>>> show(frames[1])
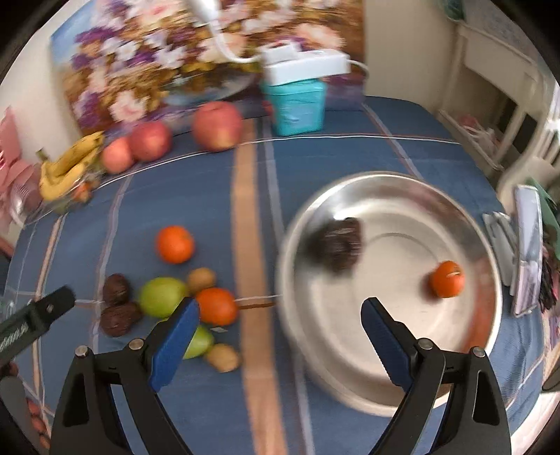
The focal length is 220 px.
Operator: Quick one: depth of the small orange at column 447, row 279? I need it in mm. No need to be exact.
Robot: 146 millimetres
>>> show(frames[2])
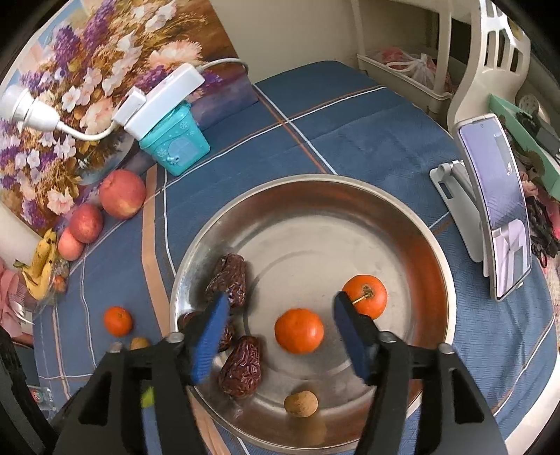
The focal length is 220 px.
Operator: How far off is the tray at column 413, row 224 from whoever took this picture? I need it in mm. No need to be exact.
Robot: 142 millimetres
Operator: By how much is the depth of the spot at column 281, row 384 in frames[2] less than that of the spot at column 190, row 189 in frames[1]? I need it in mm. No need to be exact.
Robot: 101 millimetres
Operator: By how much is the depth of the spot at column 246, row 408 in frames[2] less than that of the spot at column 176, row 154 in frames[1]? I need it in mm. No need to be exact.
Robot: 162 millimetres
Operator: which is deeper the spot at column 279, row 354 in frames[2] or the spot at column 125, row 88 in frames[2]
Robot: the spot at column 125, row 88 in frames[2]
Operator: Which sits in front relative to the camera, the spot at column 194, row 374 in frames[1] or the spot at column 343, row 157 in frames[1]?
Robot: the spot at column 194, row 374 in frames[1]
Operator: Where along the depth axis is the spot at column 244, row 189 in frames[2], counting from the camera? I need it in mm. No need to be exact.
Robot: 229 millimetres
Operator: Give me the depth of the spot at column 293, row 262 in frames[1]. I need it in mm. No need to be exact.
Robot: 169 millimetres
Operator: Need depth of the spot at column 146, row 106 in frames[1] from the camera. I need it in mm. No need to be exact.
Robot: 277 millimetres
